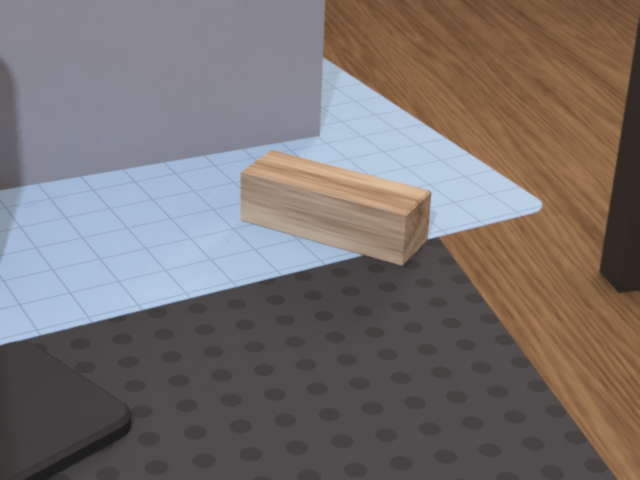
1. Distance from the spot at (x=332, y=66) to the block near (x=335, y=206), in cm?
24.0 cm
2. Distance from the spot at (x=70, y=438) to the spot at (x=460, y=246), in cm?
191.3 cm
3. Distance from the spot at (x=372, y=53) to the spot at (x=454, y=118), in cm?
42.0 cm
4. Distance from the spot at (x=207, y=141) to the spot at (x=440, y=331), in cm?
20.4 cm
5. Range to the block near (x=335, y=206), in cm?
61.4 cm
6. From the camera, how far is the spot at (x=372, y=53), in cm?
320.7 cm
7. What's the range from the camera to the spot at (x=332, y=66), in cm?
83.4 cm
